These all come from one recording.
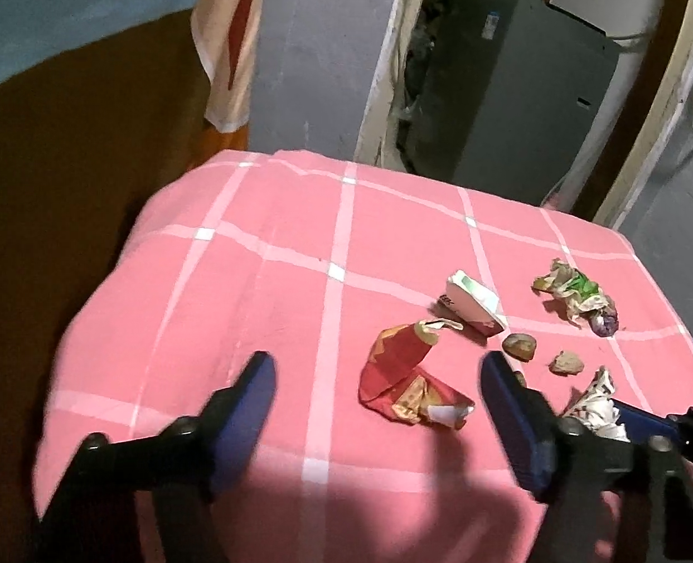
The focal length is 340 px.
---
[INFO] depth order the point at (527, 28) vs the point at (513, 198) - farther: the point at (513, 198)
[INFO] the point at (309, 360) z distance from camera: 143mm
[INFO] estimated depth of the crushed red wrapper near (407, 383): 134mm
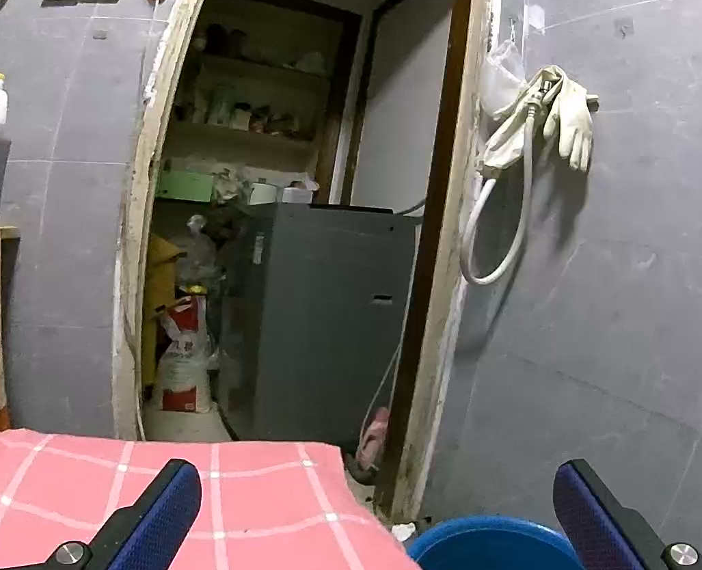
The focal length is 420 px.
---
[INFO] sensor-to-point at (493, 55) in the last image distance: 906mm
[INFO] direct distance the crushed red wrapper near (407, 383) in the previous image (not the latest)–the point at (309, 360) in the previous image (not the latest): 42mm
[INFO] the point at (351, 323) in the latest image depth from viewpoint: 1317mm
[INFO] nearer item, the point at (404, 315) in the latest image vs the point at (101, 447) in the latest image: the point at (101, 447) in the latest image
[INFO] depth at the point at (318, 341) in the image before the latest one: 151mm
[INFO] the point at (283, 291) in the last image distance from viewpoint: 1192mm
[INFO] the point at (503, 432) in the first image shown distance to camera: 86mm
